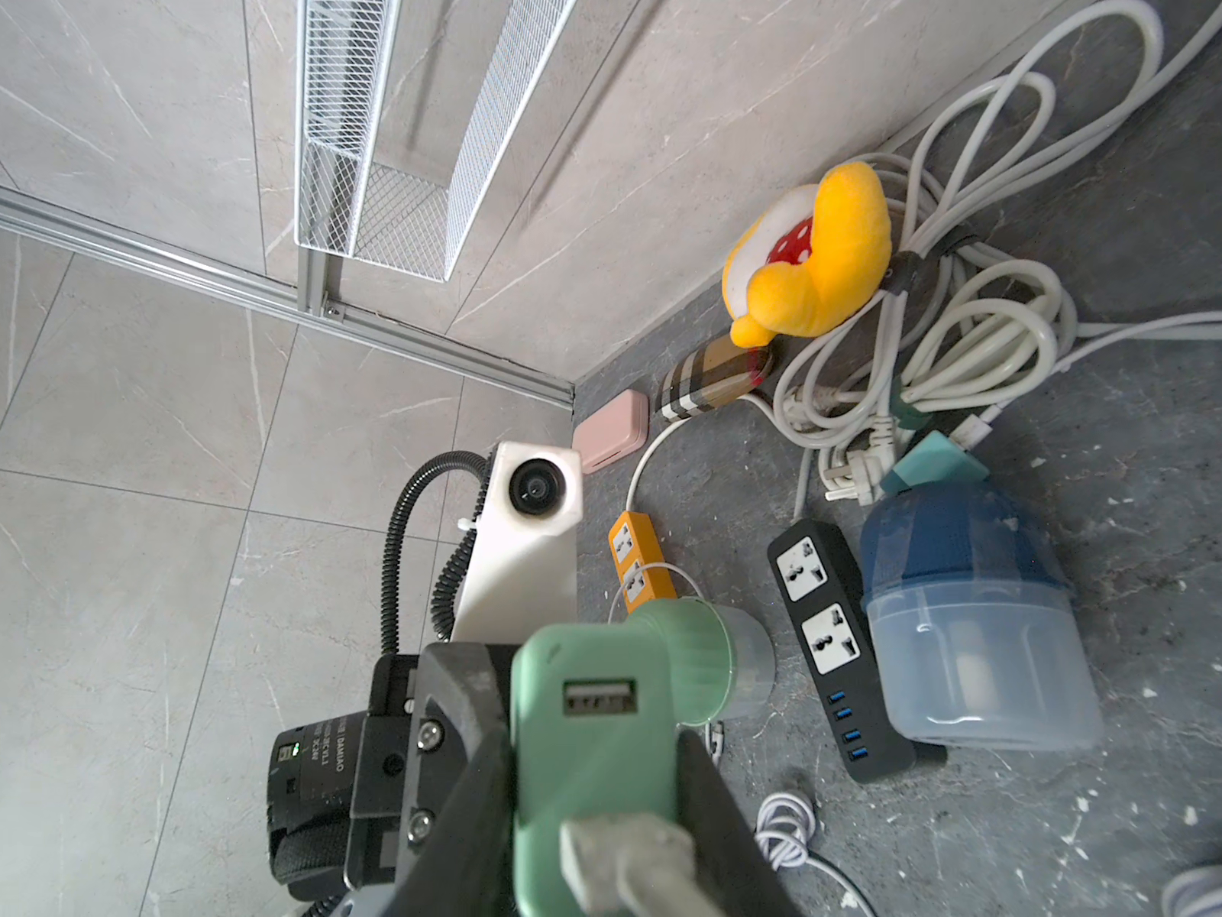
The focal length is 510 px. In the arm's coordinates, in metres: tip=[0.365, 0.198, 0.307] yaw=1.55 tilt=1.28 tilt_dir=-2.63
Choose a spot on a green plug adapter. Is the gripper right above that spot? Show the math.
Green plug adapter: at (590, 673)
Going straight down, the gripper lands at: (1174, 768)
Error right in the picture: about 0.016 m, after correcting for the viewing angle (in raw pixels, the point is left of the landing spot)
Error up in the picture: about 0.010 m
Picture right, in the arm's axes = (cos(yaw), sin(yaw)) = (cos(1.55), sin(1.55)) = (0.021, 1.000)
Picture up, in the arm's axes = (-sin(yaw), cos(yaw)) = (-1.000, 0.021)
Move = error right * picture right + error up * picture up = 0.016 * (0.021, 1.000) + 0.010 * (-1.000, 0.021) = (-0.010, 0.016) m
Target = tip + move = (0.365, 0.198) + (-0.010, 0.016) = (0.355, 0.214) m
Distance to move = sqrt((-0.010)^2 + 0.016^2) = 0.019 m
Lined up (within 0.02 m)? 0.019 < 0.02, so yes
